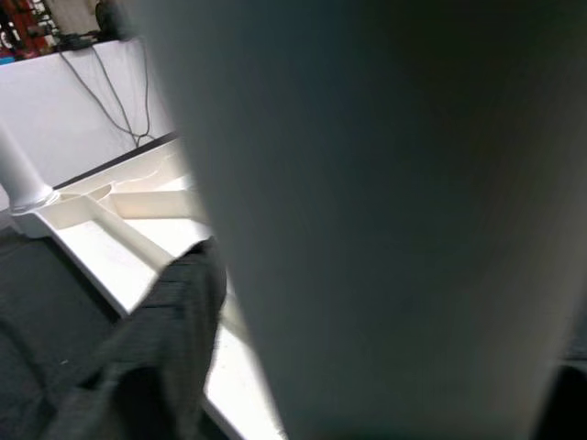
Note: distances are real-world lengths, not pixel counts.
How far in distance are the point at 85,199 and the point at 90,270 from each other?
0.135m

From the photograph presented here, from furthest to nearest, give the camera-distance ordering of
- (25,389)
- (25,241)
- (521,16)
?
(25,241) > (25,389) > (521,16)

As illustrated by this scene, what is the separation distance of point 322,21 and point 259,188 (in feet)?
0.074

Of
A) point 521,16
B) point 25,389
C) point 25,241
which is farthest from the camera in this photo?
point 25,241

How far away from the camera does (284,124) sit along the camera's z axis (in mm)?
47

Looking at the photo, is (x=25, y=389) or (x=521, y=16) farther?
(x=25, y=389)

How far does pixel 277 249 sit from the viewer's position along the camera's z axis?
5.7 cm

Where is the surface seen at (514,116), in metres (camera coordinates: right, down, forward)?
(0.026, -0.012, 0.045)

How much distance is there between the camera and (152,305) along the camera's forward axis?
73 mm

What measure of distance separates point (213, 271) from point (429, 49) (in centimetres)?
6.3

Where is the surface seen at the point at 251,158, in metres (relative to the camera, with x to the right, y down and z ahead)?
(-0.006, -0.008, 0.050)

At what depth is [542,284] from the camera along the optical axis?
56 mm

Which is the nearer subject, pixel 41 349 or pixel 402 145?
pixel 402 145

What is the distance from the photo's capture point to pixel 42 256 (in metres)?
0.393

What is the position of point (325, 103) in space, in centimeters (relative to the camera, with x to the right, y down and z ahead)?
(0.4, -1.4, 4.5)

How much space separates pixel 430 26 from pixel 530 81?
0.014 m

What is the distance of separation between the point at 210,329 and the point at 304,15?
2.53 inches

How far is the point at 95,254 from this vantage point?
37.3cm

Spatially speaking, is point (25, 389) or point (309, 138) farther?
point (25, 389)

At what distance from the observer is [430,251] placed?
0.052m

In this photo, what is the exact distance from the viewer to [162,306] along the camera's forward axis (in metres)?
0.073

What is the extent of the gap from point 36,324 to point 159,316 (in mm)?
309

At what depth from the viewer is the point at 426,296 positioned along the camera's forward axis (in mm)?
56
